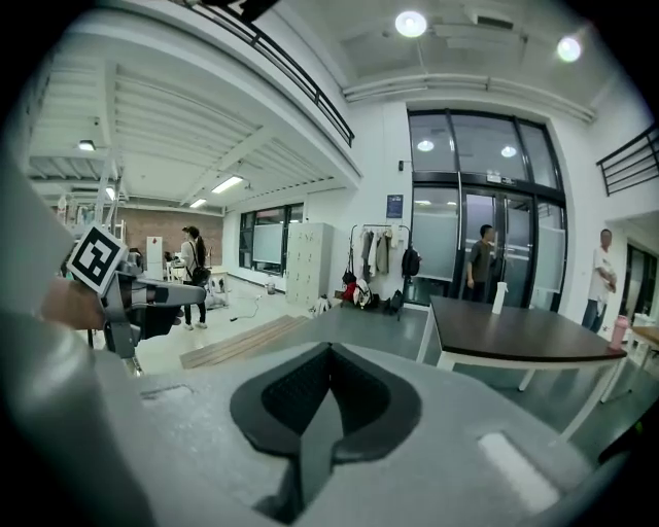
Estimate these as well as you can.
> Is it the case that the point at 214,241 is closer to the camera than the point at 413,245? True or false?
false
> The point at 450,312 is how far from the camera, in m? Number only.
0.77
> Who's farther from the camera here, the point at 279,220 or the point at 341,178?
point at 279,220
> Of the point at 402,284 and the point at 239,342, which lies nearer to the camera?
point at 239,342
> What's the straight distance from the point at 239,342 over to the point at 402,284, in m? Number only.
2.72
> Estimate the distance that separates the point at 450,312 and the point at 413,245. Give it in m. Number only.
2.42
